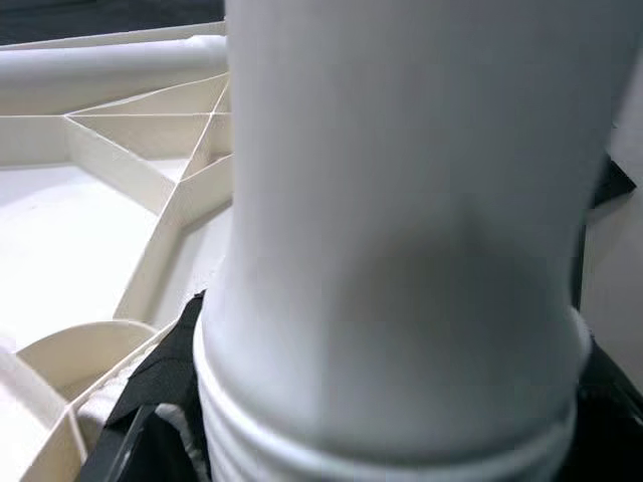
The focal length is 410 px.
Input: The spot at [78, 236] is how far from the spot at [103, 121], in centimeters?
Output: Around 9.5cm, point to point.
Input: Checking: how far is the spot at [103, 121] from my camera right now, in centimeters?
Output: 27.6cm or so.
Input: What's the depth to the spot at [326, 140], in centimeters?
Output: Depth: 5.4cm.
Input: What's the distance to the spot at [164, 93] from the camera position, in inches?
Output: The spot at [164, 93] sits about 12.6in away.
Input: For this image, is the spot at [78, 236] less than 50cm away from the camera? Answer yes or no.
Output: Yes.
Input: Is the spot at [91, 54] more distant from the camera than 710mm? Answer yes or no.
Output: No.
